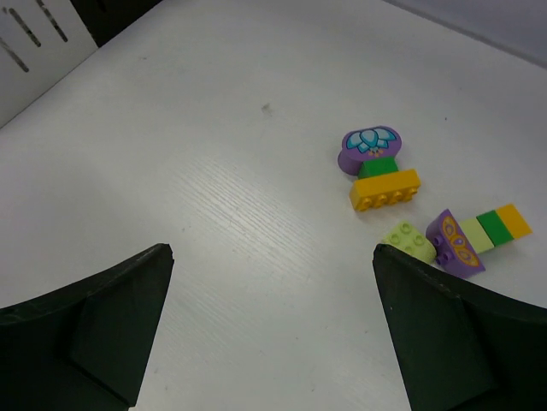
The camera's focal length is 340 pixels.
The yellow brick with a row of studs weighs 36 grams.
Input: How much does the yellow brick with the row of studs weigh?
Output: It weighs 36 grams.
Input: I need to know which is nearer the camera, the surface at (483, 325) or the light green brick at (410, 241).
Output: surface at (483, 325)
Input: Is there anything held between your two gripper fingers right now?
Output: No, there is nothing between the gripper fingers.
Input: the depth at the surface at (501, 119)? Measure in cm. Just the number.
Output: 39.3
Input: Which is nearer to the camera, would you say: the surface at (63, 176) or the surface at (236, 288)?
Output: surface at (236, 288)
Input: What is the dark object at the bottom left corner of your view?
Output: It is one of the gripper's fingers.
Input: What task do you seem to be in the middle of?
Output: Picking up or assembling toy bricks
